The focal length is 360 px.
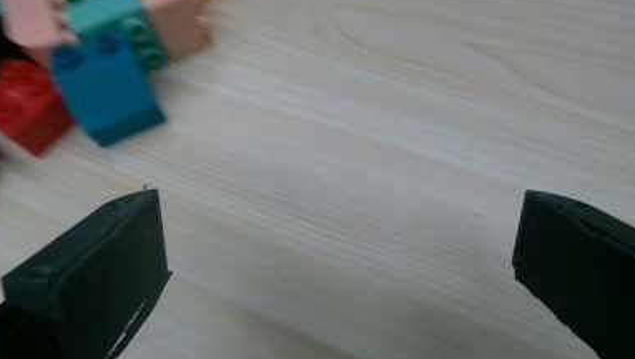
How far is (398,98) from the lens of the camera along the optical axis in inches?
6.46

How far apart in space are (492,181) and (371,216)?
50mm

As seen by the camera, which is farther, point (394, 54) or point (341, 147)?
point (394, 54)

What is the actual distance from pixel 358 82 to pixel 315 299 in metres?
0.10

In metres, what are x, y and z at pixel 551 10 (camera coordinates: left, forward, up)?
(-0.120, 0.187, 0.087)

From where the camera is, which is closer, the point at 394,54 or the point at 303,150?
the point at 303,150

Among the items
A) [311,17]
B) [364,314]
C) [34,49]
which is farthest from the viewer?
[311,17]

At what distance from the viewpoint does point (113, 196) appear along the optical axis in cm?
14.6

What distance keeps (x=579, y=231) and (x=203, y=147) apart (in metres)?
0.13

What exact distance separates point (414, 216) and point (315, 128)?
56 millimetres

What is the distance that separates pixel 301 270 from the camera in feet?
0.42

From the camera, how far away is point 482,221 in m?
0.14

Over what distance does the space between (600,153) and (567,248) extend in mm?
103

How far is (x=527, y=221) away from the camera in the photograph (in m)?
0.08

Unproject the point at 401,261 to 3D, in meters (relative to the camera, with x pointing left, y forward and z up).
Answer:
(-0.030, 0.130, -0.029)

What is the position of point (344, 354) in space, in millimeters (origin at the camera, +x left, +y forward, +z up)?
(-9, 116, -56)

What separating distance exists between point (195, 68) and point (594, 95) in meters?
0.18

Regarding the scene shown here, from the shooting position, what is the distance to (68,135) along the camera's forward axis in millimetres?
162

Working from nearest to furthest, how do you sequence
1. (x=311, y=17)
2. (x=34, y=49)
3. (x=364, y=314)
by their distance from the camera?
(x=364, y=314) < (x=34, y=49) < (x=311, y=17)

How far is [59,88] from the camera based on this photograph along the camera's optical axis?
0.14 meters

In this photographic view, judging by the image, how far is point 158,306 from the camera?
12.5cm

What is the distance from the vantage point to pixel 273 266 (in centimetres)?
13.0
